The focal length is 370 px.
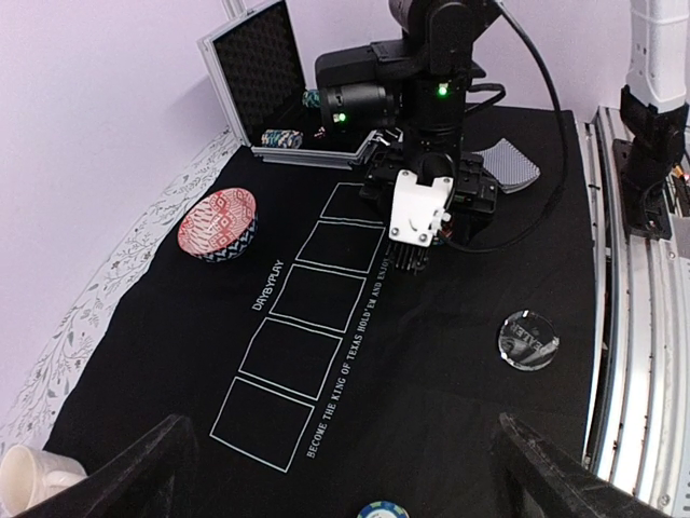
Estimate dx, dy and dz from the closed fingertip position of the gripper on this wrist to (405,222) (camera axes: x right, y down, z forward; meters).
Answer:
(0.054, -0.078, 0.216)

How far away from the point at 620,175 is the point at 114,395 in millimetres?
736

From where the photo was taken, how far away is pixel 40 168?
42.6 centimetres

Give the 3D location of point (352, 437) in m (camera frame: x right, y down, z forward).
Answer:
(0.009, 0.166, 0.305)

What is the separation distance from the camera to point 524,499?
0.074m

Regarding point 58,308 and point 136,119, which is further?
point 136,119

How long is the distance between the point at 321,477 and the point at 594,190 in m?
0.495

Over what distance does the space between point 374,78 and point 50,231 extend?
54.2 cm

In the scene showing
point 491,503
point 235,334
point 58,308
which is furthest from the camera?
point 58,308

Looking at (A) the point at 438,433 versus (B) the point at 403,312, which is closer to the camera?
(A) the point at 438,433

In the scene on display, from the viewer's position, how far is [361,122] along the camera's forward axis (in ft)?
0.941

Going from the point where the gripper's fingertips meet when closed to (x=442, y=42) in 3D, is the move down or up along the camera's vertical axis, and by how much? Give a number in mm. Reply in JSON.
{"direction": "up", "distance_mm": 200}

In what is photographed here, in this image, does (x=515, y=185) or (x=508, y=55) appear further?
(x=508, y=55)

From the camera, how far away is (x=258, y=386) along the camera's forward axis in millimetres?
356

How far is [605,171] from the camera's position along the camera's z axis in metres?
0.450

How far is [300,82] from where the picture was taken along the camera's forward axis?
68.4 centimetres

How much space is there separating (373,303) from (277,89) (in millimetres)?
455

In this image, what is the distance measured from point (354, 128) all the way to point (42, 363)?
0.602 m

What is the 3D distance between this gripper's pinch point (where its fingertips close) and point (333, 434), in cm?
24.4

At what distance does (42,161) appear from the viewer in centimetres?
42.7

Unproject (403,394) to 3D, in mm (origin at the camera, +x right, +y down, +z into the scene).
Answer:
(57, 129, 319)

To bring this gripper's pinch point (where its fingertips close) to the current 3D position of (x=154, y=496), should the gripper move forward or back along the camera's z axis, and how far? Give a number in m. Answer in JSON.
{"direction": "back", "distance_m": 0.023}

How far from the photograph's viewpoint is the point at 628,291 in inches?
12.46

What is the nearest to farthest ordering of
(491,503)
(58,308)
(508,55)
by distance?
(491,503) < (58,308) < (508,55)

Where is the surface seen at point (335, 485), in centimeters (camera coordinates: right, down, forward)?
(-0.5, 20.2, 27.9)

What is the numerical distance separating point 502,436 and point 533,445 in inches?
0.56

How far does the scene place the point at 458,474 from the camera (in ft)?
0.856
